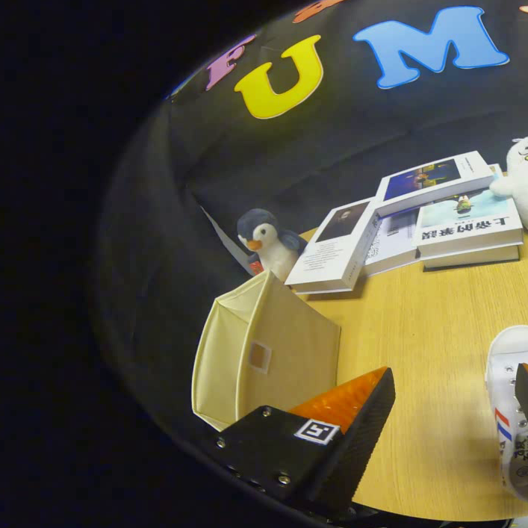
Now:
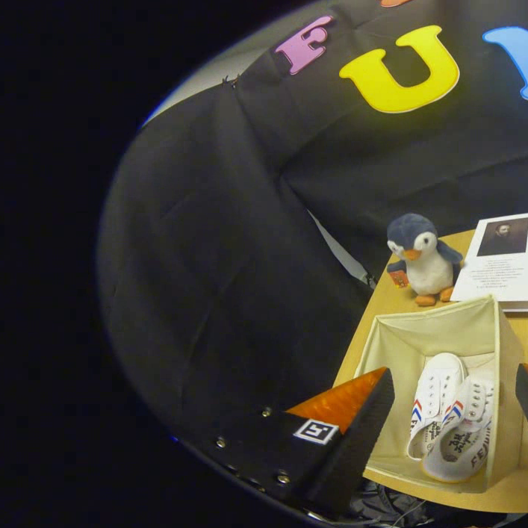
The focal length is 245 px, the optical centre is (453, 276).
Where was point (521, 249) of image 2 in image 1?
[349, 231]
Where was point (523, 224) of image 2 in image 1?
[362, 208]
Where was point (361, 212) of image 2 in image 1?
hidden
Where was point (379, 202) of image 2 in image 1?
[261, 201]
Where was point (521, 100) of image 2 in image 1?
[378, 90]
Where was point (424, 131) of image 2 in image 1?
[293, 131]
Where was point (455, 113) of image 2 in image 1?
[319, 111]
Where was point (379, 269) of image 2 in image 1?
hidden
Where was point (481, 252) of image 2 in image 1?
[320, 238]
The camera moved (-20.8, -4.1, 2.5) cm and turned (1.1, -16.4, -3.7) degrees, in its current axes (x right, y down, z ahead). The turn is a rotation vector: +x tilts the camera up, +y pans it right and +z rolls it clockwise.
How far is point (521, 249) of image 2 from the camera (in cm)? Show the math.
Same point in image 1: (349, 231)
Lens distortion: too large to triangulate
Estimated depth ≈ 48.7 cm
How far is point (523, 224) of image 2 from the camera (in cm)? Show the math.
Same point in image 1: (362, 208)
Lens distortion: too large to triangulate
Estimated depth ≈ 55.0 cm
